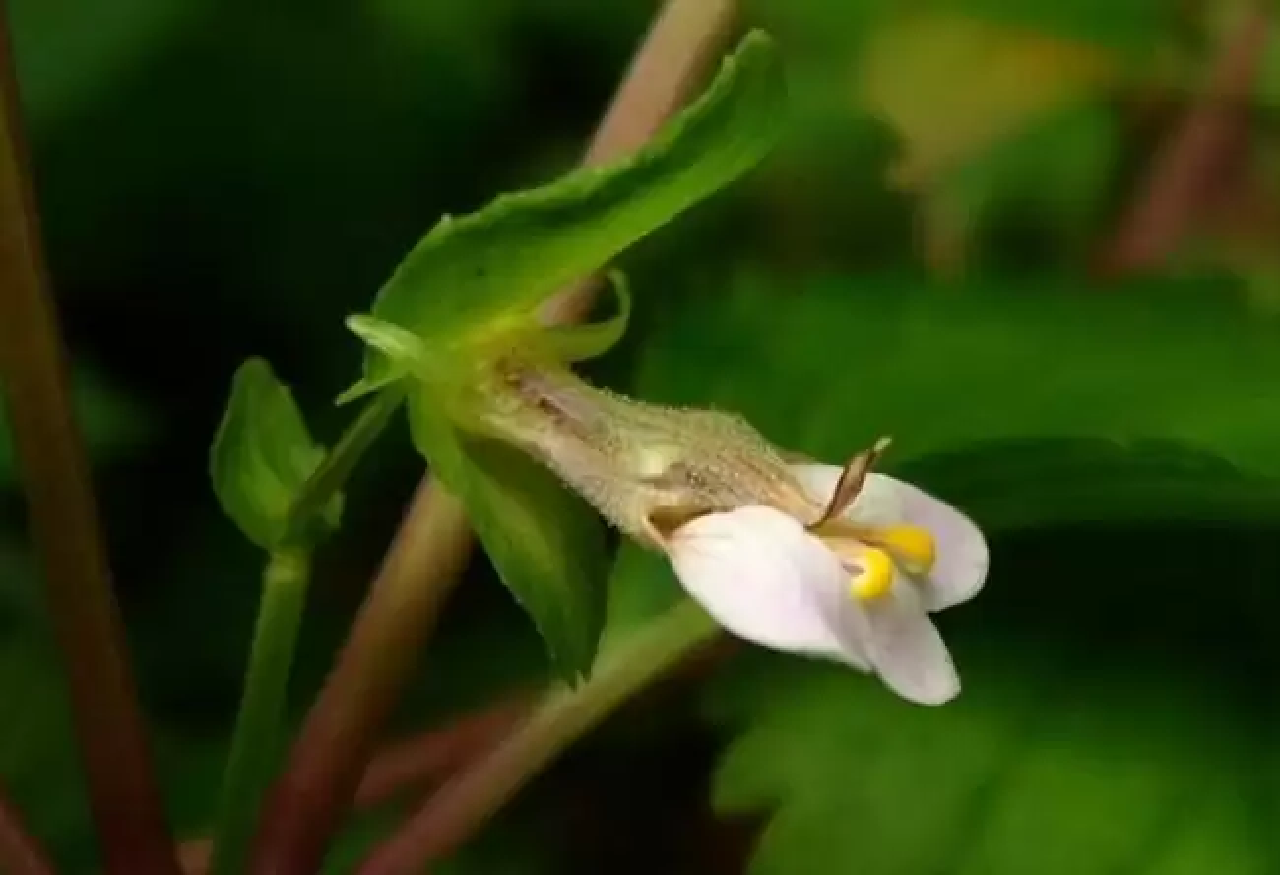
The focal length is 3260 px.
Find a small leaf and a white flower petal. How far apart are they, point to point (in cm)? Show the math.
Small leaf: pixel (581, 213), depth ≈ 10.6 cm
White flower petal: pixel (763, 580), depth ≈ 10.3 cm
Offset across the image ≈ 1.3 cm
Depth offset = 10.6 − 10.3 = 0.3 cm
Distance = √(offset across the image² + depth offset²) = √(1.3² + 0.3²) = 1.3 cm
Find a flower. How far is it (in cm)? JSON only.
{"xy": [839, 576], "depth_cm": 10.4}
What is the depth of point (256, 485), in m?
0.122
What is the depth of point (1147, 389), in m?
0.139
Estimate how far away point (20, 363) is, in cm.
11.9
